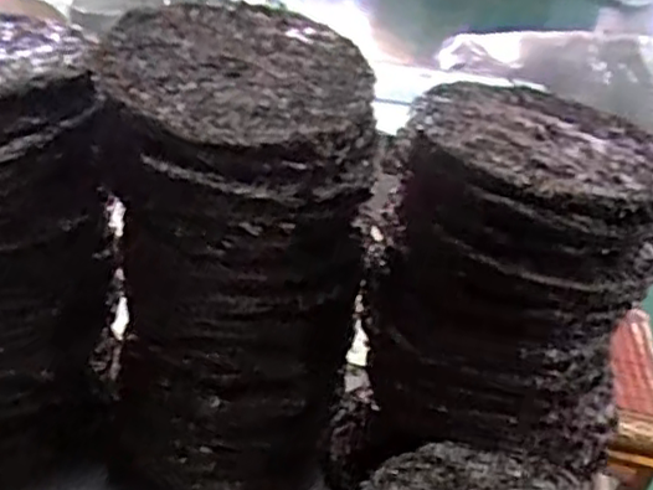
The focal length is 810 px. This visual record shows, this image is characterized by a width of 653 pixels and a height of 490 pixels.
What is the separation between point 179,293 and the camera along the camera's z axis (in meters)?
0.61

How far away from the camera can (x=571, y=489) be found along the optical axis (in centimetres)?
58.9

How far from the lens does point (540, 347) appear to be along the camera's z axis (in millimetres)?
610

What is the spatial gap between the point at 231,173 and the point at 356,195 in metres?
0.10

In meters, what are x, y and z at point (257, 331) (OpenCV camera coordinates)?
(-0.054, 0.068, 0.630)

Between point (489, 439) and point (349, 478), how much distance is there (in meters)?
0.16

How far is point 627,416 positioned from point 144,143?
93.6cm

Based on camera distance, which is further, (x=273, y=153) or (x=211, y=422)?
(x=211, y=422)

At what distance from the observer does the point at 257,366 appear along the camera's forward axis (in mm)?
652

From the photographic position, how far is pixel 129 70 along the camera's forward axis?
22.32 inches

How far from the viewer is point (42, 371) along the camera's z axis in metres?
0.66

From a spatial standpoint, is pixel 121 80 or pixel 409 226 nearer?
pixel 121 80

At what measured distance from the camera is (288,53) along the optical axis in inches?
24.24

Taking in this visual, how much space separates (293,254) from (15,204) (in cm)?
20.7

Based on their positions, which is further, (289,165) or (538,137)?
(538,137)

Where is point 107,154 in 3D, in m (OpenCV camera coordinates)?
(-0.158, -0.065, 0.579)

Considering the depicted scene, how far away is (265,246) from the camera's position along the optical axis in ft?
1.93

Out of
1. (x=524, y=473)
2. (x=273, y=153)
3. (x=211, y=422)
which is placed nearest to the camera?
(x=273, y=153)

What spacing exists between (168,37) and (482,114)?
0.25 m

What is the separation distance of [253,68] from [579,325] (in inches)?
12.05

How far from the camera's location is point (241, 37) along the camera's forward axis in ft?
2.05

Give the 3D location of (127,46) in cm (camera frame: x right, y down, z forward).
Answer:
(-14.3, -14.3, 57.9)

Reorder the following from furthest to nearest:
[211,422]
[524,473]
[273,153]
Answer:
[211,422] → [524,473] → [273,153]
